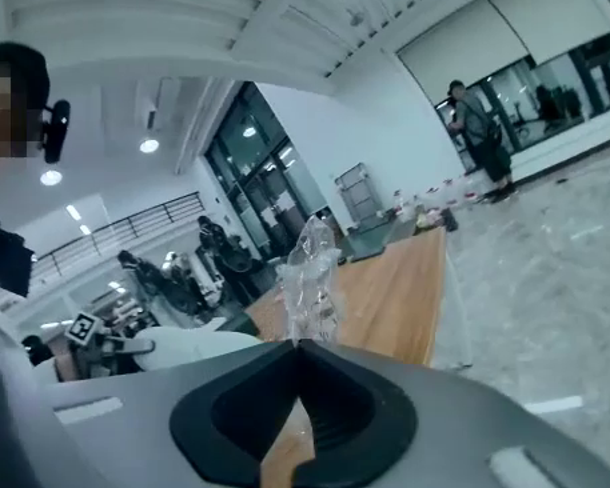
Work out how far the surface at <182, 214> is from the camera's viewpoint. Tell me briefly.

The scene depth at the surface at <182, 214> is 5.94 m.

need distance the surface at <373, 238> to the surface at <264, 328>
Use a full sentence.

A straight line from the surface at <373, 238> to the surface at <264, 328> would be 2.38 m long.

How far does the camera sit from the surface at <299, 54>? Use a full sentence.

Relative to the camera, the surface at <299, 54> sits at a depth of 1.94 m.

Can you tell how far the surface at <311, 75> is from the camera? Use a full sentence.

The z-distance from the camera to the surface at <311, 75> is 2.39 m.

Is the surface at <264, 328> less than 1 m away from where the picture was taken? Write 1 for yes and 0 for no.

1

